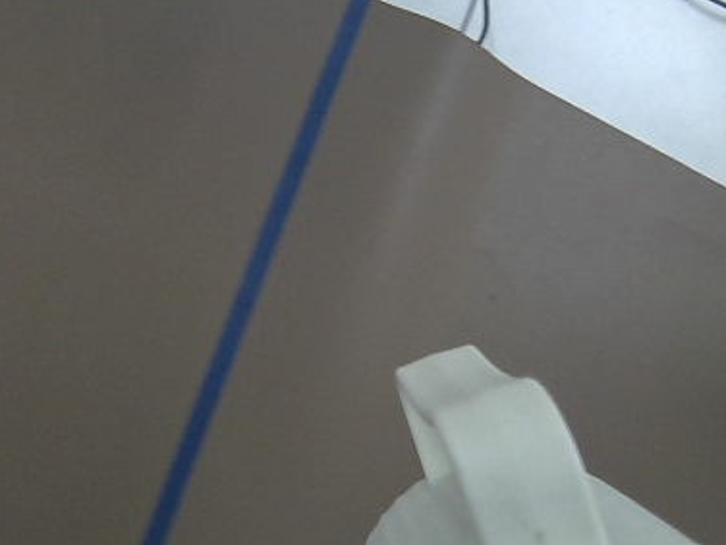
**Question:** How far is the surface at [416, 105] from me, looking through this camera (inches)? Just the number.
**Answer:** 18.2

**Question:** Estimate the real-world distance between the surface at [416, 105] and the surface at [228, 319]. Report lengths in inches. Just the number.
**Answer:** 5.7

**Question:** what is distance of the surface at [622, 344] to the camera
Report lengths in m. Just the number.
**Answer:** 0.492

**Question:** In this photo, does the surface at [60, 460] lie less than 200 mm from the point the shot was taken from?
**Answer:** No

